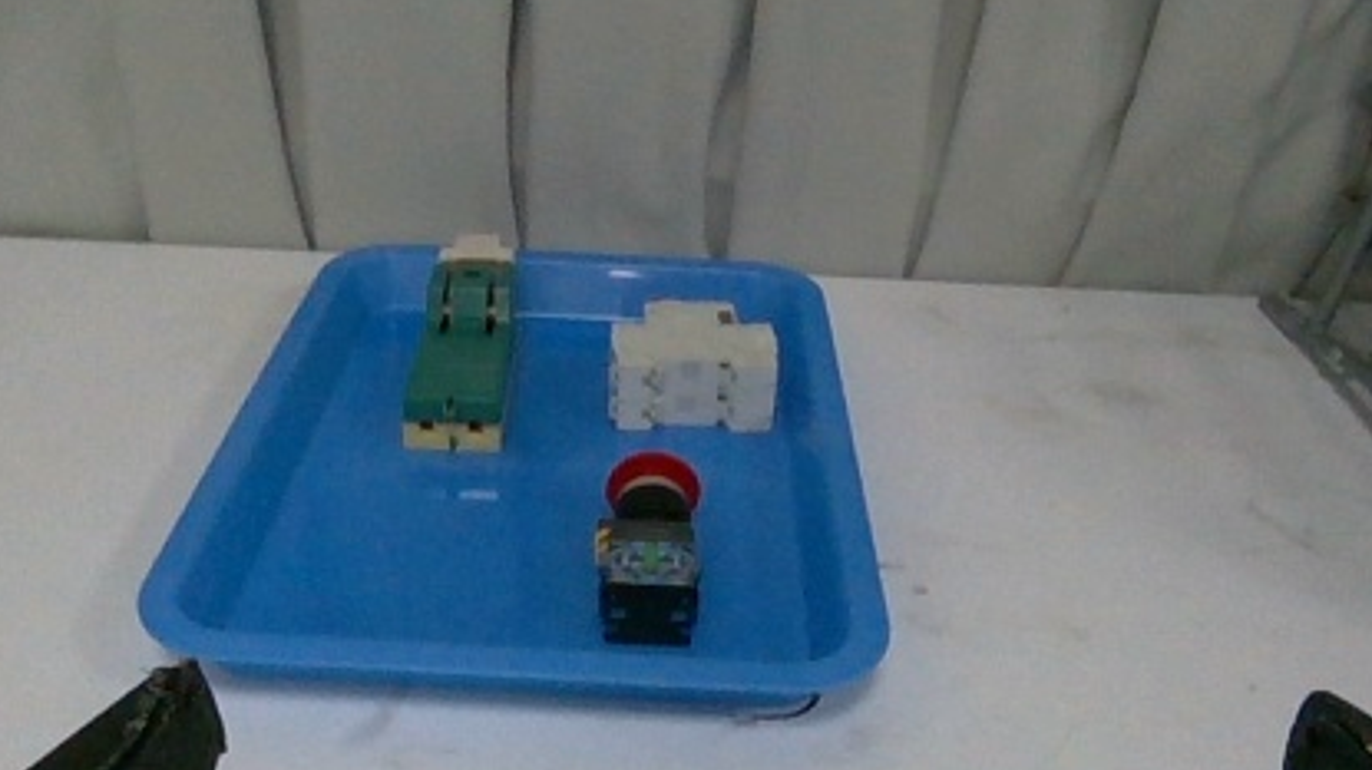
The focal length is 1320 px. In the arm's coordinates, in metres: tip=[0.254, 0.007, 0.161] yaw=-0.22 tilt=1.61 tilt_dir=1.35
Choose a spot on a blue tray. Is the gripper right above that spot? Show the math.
Blue tray: at (315, 566)
Where the gripper would land: below the picture
Error right in the picture: about -0.114 m
Error up in the picture: about 0.350 m
Picture right, in the arm's axes = (cos(yaw), sin(yaw)) = (cos(-0.22), sin(-0.22)) = (0.976, -0.218)
Picture up, in the arm's axes = (-sin(yaw), cos(yaw)) = (0.218, 0.976)
Move = error right * picture right + error up * picture up = -0.114 * (0.976, -0.218) + 0.350 * (0.218, 0.976) = (-0.035, 0.366) m
Goal = tip + move = (0.254, 0.007) + (-0.035, 0.366) = (0.219, 0.373) m
Distance to move = sqrt((-0.035)^2 + 0.366^2) = 0.368 m
Lined up (within 0.02 m)? 0.368 >= 0.02, so no
